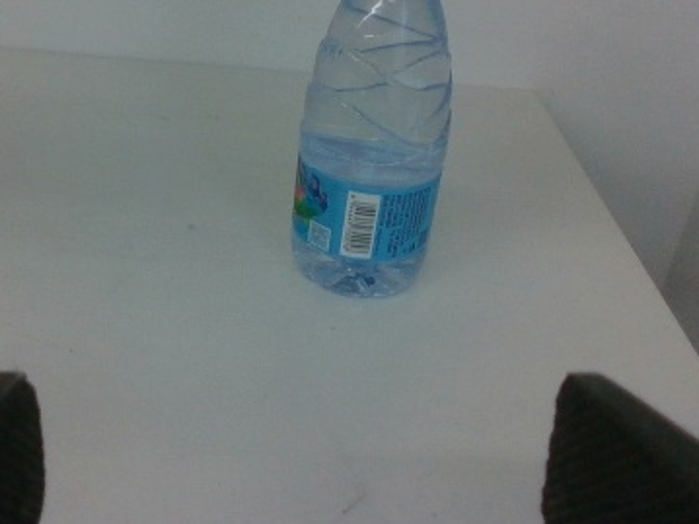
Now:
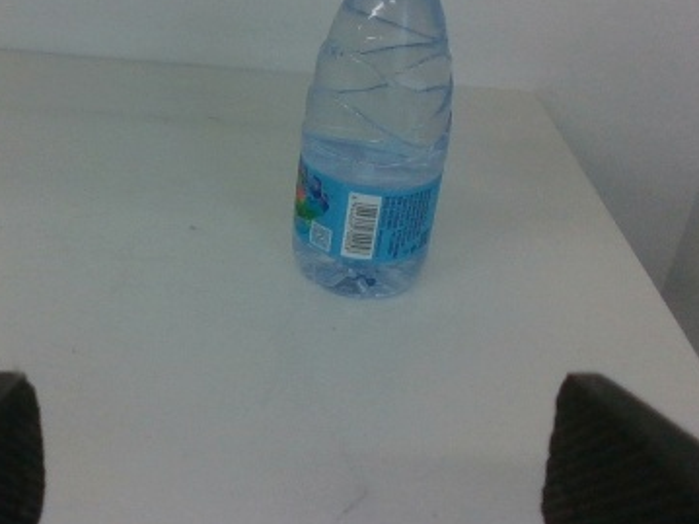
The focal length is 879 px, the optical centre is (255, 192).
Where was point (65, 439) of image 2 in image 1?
[63, 439]
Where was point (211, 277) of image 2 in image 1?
[209, 276]
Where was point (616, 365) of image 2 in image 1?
[617, 364]
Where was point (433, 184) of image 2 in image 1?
[432, 182]
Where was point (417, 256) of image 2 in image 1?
[416, 255]
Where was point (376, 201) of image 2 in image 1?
[375, 200]
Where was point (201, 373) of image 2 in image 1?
[200, 372]
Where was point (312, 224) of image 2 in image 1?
[311, 224]
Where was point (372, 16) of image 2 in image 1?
[371, 14]
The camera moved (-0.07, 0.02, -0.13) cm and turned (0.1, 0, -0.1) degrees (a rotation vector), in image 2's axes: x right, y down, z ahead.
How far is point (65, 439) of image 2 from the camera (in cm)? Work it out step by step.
Match in image 1: (63, 439)
Lens distortion: small
With the camera's turn undone = (63, 439) rotated by (-0.1, 0, 0.1) degrees = (62, 440)
Parallax in x = 62 − 65 = -3 px, too small to triangulate
Estimated depth ≈ 32.8 cm
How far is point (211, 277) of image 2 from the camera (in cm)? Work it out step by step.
Match in image 1: (209, 276)
Lens distortion: small
With the camera's turn undone = (209, 276) rotated by (-0.1, 0, 0.1) degrees = (209, 277)
Parallax in x = 209 − 211 = -2 px, too small to triangulate
Estimated depth ≈ 41.9 cm
